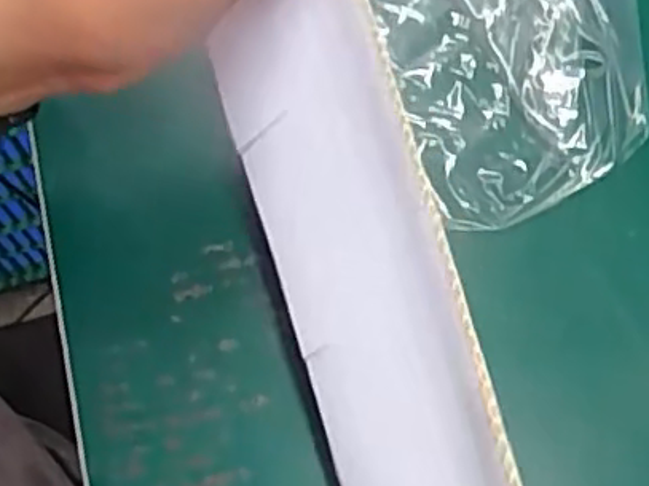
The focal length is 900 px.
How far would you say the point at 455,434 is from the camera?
0.277 meters

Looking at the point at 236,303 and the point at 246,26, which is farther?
the point at 236,303

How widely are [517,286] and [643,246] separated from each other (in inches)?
2.56

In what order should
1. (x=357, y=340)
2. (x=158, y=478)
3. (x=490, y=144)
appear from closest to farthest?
(x=357, y=340) < (x=158, y=478) < (x=490, y=144)

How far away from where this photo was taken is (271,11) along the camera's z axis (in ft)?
1.141

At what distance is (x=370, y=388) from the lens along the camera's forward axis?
0.318 m

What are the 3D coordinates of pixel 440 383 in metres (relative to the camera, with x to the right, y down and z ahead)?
(0.037, 0.045, 0.286)

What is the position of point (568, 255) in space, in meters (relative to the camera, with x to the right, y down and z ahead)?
(0.112, 0.006, 0.407)

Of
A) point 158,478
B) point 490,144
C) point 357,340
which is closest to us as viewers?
point 357,340

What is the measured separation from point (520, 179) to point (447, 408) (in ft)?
0.565

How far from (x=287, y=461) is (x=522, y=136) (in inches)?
7.50

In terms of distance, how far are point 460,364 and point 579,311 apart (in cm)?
14.5

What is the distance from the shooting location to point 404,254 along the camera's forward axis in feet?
0.990

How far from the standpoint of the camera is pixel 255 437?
0.389 meters

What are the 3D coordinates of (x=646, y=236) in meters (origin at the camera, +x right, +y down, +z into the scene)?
(0.152, -0.003, 0.417)

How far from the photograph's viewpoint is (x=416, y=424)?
0.970ft

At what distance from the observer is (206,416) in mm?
394

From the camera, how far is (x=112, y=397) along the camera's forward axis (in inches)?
15.83

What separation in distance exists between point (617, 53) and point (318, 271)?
19.6cm

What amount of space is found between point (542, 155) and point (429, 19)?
0.320 feet

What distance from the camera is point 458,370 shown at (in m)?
0.277

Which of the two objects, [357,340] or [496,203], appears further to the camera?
[496,203]

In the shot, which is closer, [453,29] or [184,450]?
[184,450]
